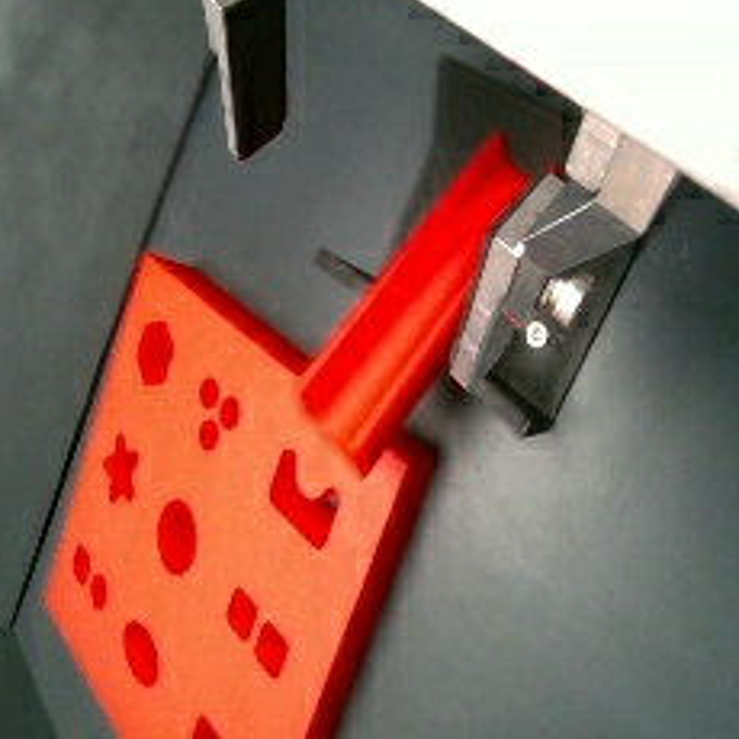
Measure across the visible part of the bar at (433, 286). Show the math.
Physical size ≈ 14.8 cm
Endpoints: (328, 430), (518, 171)
Size in the image = √((518 − 328)² + (430 − 171)²) = 321 px
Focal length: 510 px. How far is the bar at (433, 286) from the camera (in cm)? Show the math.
Depth = focal length × physical size ÷ size in the image = 510 × 14.8 ÷ 321 = 23.5 cm
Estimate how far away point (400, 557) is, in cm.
30.1
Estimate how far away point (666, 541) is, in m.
0.235
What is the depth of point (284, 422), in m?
0.293
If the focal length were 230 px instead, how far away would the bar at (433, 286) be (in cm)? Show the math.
Depth = focal length × physical size ÷ size in the image = 230 × 14.8 ÷ 321 = 10.6 cm
